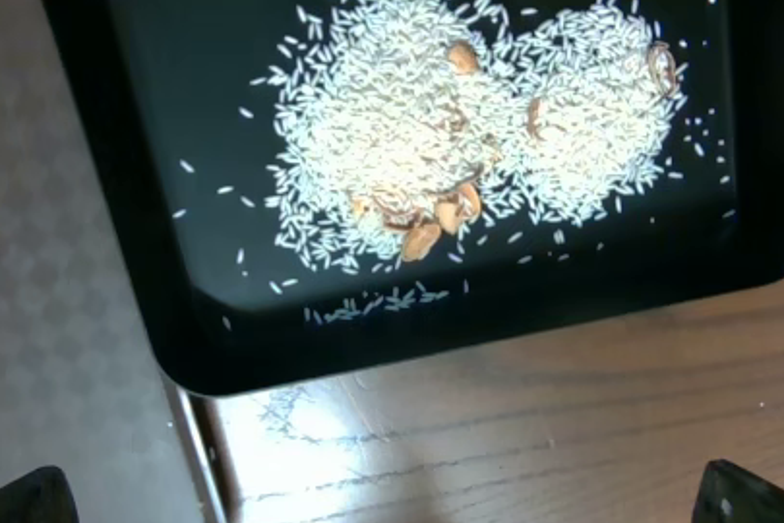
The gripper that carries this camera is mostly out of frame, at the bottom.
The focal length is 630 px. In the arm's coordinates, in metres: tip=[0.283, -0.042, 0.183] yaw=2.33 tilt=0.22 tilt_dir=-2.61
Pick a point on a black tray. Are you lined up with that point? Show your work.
Black tray: at (173, 14)
Spot straight below the gripper: (353, 273)
Error right in the picture ≈ -0.073 m
Error up in the picture ≈ 0.108 m
Picture right, in the arm's axes = (cos(yaw), sin(yaw)) = (cos(2.33), sin(2.33)) = (-0.688, 0.725)
Picture up, in the arm's axes = (-sin(yaw), cos(yaw)) = (-0.725, -0.688)
Move = error right · picture right + error up · picture up = -0.073 · (-0.688, 0.725) + 0.108 · (-0.725, -0.688) = (-0.028, -0.127) m
New position = tip + move = (0.283, -0.042) + (-0.028, -0.127) = (0.255, -0.169) m
Length of the move = √((-0.028)² + (-0.127)²) = 0.130 m
Lined up (within 0.02 m)? 0.130 ≥ 0.02, so no
